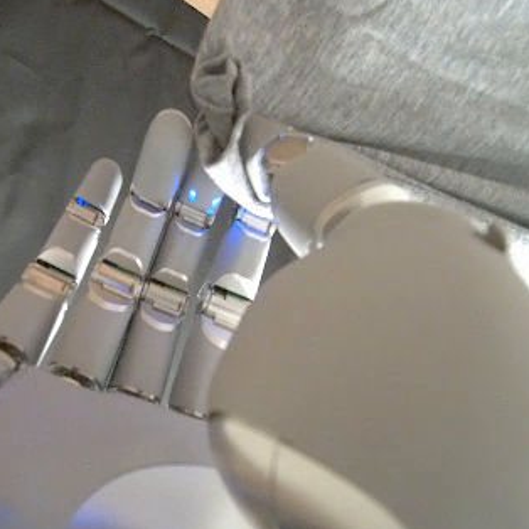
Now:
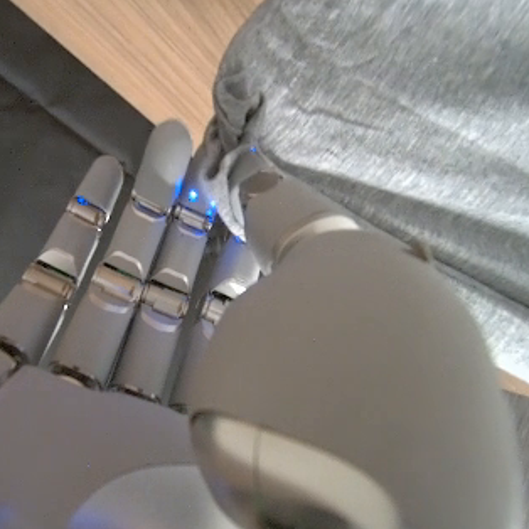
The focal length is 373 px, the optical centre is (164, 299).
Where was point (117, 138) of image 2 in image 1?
[146, 9]
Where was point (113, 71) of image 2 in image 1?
out of view
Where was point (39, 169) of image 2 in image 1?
[100, 44]
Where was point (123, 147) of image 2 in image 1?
[151, 14]
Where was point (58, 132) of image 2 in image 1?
[108, 13]
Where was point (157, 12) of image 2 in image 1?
out of view
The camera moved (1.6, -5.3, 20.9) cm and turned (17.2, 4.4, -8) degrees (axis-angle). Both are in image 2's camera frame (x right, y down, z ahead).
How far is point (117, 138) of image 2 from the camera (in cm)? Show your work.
Same point in image 1: (146, 9)
Lens distortion: small, but non-square pixels can throw off triangulation
Depth: about 32.5 cm
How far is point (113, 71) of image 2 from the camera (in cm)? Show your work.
Same point in image 1: out of view, so can't triangulate
Depth: about 29.4 cm
